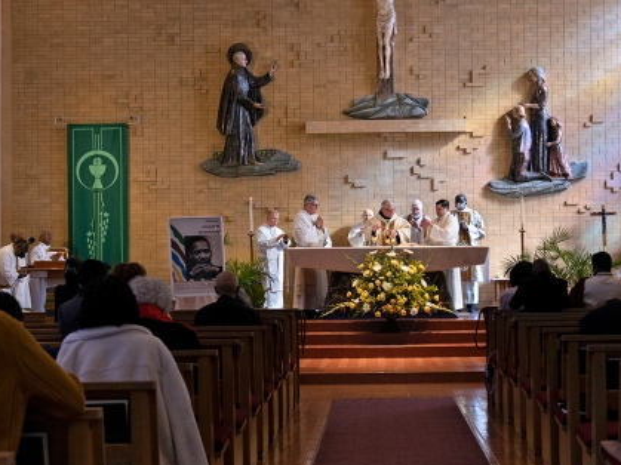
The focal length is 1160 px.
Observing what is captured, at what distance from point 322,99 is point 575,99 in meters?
3.21

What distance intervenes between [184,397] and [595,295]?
364cm

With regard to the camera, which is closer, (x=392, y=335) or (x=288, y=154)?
(x=392, y=335)

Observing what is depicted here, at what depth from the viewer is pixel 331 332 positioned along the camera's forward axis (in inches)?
466

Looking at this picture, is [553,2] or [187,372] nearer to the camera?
[187,372]

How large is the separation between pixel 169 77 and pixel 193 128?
718 mm

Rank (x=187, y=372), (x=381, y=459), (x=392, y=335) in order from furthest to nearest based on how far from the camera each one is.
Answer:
1. (x=392, y=335)
2. (x=381, y=459)
3. (x=187, y=372)

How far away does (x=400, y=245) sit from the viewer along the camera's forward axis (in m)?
12.7

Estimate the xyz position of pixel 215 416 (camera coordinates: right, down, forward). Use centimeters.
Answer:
(-42, 82, 518)

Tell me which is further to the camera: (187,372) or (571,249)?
(571,249)

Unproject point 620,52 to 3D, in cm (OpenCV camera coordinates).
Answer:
(392, -228, 1443)

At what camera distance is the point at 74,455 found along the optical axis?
274 cm

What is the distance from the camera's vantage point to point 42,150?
1492cm

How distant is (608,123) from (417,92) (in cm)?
244

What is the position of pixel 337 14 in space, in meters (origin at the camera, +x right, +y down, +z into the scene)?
(0.34, -2.79, 14.72)

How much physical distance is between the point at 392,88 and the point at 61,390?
1220 cm

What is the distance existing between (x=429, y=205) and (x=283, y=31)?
2.88 meters

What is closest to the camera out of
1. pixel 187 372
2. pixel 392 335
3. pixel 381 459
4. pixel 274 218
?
pixel 187 372

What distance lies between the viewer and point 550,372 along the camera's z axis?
5.41m

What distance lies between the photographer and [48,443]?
2.78 m

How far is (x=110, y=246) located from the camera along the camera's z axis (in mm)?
14720

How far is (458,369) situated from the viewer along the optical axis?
10091mm

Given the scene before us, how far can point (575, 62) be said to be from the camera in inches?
569
